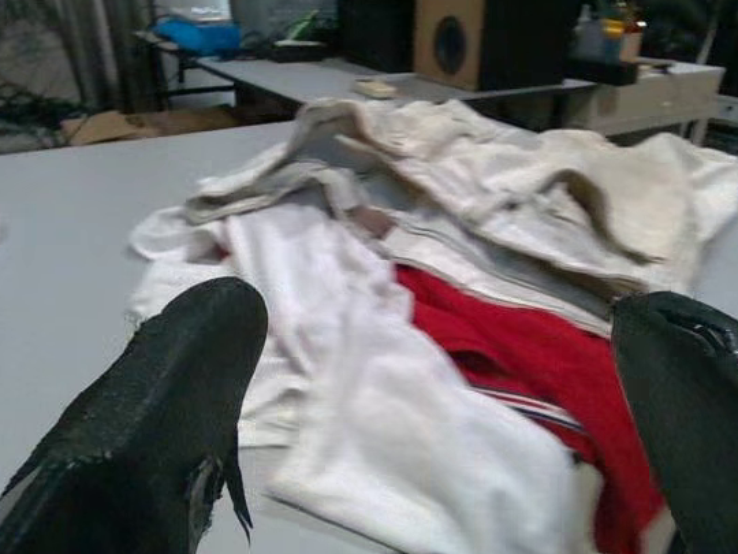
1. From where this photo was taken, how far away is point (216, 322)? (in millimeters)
Roughly 85 millimeters.
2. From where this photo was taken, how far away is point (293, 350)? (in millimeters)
Roughly 312 millimeters.
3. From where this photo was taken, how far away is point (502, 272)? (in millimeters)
Roughly 384 millimeters.
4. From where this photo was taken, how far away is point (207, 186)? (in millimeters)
Roughly 501 millimeters.
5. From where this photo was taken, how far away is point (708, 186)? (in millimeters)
Roughly 581 millimeters.
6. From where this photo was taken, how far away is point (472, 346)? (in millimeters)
Roughly 310 millimeters.
